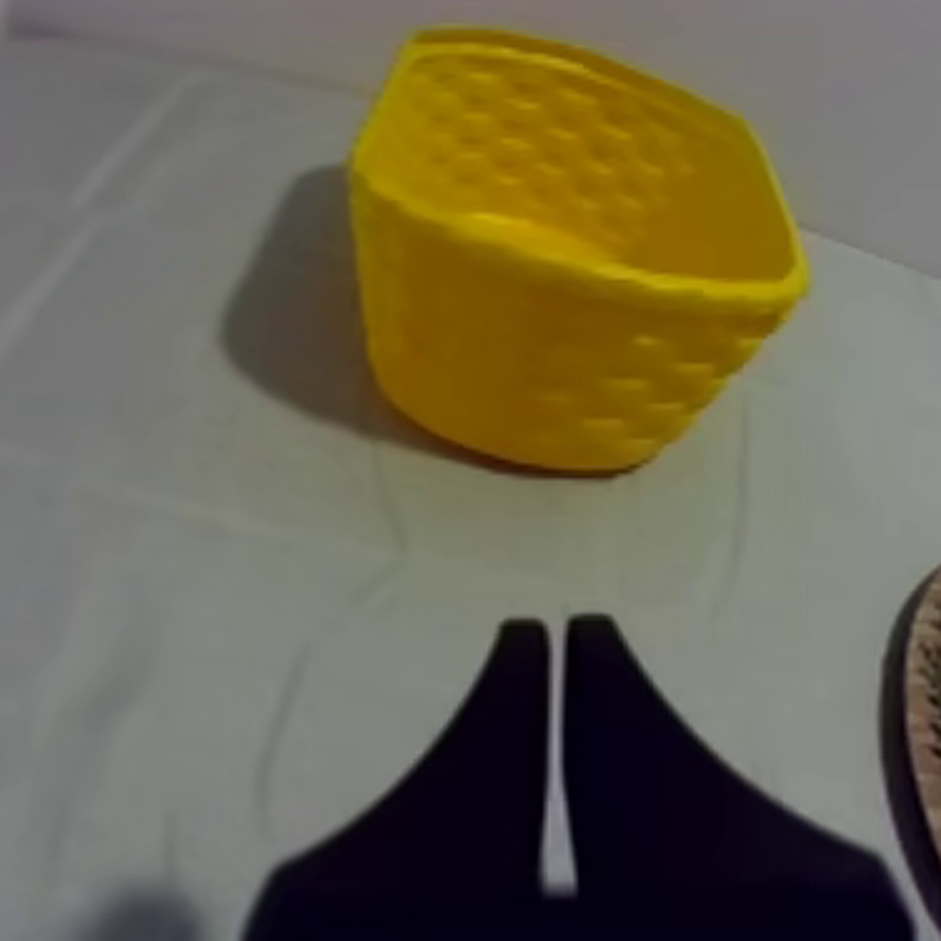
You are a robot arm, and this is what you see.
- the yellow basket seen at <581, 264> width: 0.168 metres
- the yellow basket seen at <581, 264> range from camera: 0.327 metres
